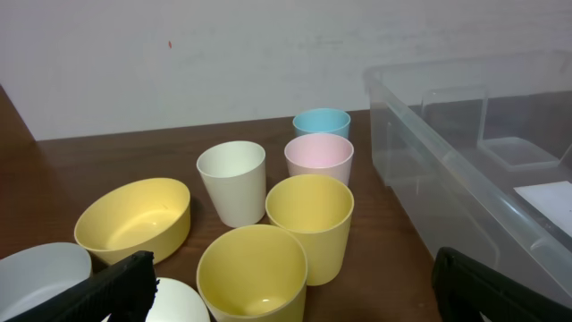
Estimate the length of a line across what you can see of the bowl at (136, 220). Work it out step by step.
Actual size ~ 11.7 cm
Edge pixels: (77, 222), (189, 220)
Size in the image = sqrt((189 - 77)**2 + (222 - 220)**2) = 112 px
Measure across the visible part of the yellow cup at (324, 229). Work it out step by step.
Actual size ~ 9.0 cm
Edge pixels: (293, 176), (342, 260)
Size in the image = sqrt((342 - 293)**2 + (260 - 176)**2) = 97 px
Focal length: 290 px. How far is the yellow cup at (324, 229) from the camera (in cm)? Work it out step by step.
Distance = focal length * actual size / size in the image = 290 * 9.0 / 97 = 26.9 cm
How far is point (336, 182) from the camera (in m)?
0.268
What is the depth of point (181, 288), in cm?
23.0
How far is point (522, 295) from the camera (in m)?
0.062
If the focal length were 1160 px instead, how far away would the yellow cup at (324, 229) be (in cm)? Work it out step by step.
Distance = focal length * actual size / size in the image = 1160 * 9.0 / 97 = 107.6 cm
